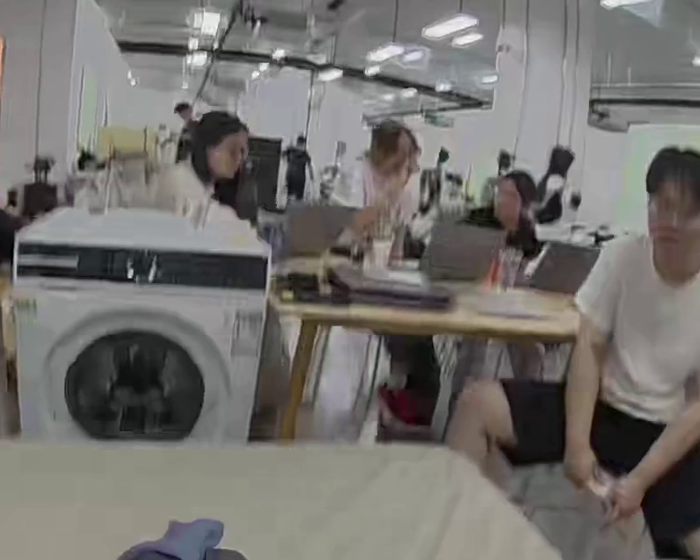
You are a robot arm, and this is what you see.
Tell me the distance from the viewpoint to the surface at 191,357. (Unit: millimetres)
1147 mm
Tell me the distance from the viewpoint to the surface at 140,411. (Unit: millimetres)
1153 mm
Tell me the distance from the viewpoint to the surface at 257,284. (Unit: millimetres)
1151 mm
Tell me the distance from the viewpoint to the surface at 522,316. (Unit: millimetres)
1480 mm
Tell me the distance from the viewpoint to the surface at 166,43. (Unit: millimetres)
6526 mm
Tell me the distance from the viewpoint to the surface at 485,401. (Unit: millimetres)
1349 mm
